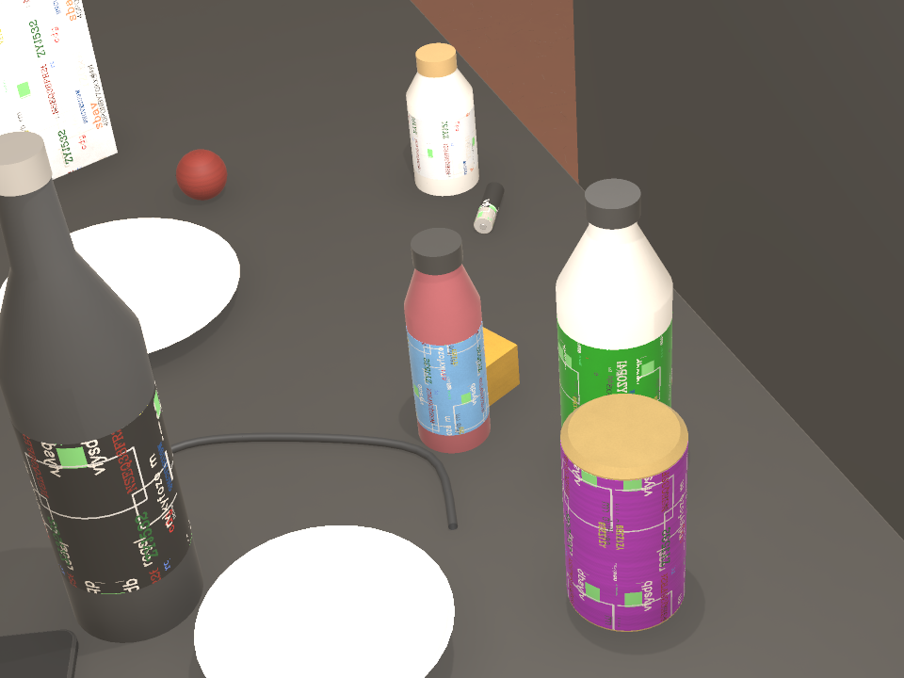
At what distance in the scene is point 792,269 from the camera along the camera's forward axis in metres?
1.532

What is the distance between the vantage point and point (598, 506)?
0.815 metres

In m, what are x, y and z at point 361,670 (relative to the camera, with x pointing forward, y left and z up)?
(0.861, 0.049, -0.180)

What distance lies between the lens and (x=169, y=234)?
119.2cm

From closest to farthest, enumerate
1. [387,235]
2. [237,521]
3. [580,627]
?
[580,627], [237,521], [387,235]

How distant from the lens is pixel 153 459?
0.837m

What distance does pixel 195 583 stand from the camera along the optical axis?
2.978ft

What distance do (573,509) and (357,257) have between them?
1.302 feet

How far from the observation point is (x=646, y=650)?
862 mm

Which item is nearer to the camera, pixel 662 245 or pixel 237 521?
pixel 237 521

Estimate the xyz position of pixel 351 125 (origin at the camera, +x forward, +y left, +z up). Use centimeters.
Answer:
(132.8, 8.4, 17.8)

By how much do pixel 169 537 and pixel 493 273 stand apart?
36.8 centimetres

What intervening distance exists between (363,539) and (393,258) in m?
0.316

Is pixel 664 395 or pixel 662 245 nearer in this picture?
pixel 664 395

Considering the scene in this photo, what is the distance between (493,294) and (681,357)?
148 millimetres

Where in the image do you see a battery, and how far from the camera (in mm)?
[489, 207], 1190 mm

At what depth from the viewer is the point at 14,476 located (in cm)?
101.2

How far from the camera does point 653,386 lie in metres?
0.901
